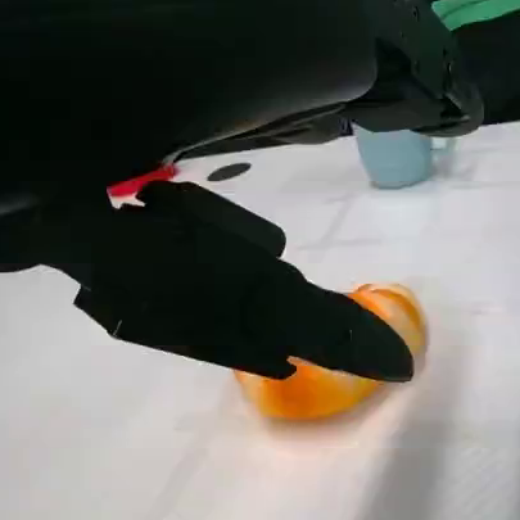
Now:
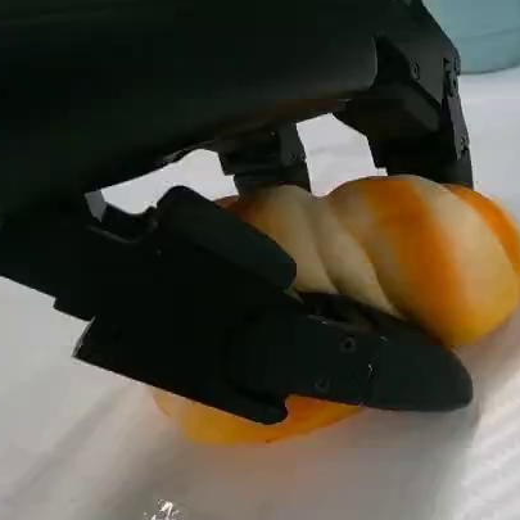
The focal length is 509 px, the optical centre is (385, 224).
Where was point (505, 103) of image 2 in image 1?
[411, 211]
